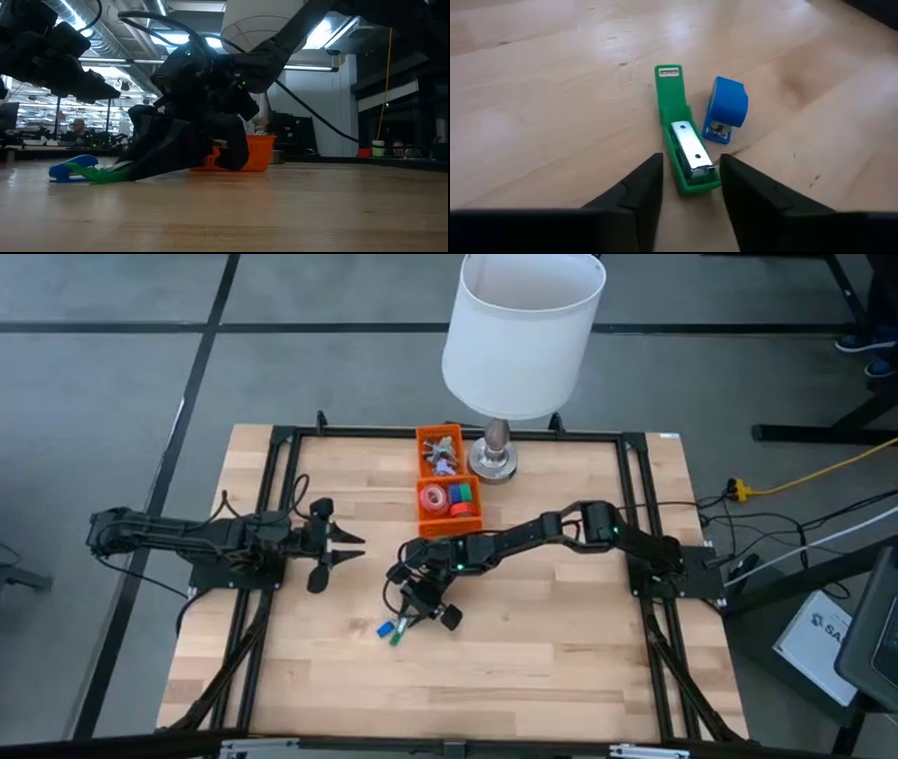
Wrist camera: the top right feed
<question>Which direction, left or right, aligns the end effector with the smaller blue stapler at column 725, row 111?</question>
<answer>Right</answer>
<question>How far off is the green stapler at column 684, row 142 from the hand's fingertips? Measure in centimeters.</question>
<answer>About 1.2 cm</answer>
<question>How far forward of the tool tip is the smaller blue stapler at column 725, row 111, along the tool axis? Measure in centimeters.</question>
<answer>About 1.3 cm</answer>
